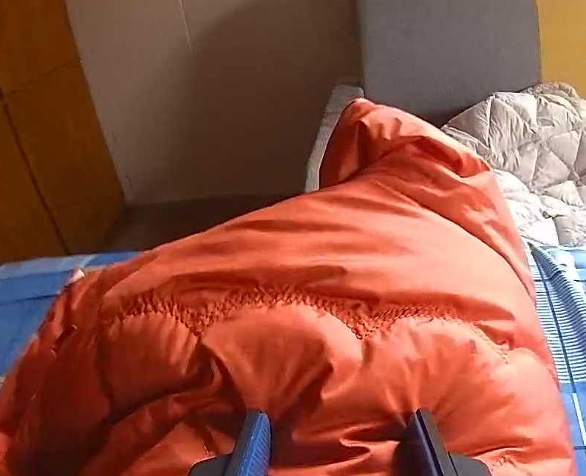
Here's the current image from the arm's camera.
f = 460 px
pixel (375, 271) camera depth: 0.5 feet
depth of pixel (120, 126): 4.9 feet
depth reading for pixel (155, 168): 5.1 feet
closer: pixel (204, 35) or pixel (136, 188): pixel (204, 35)
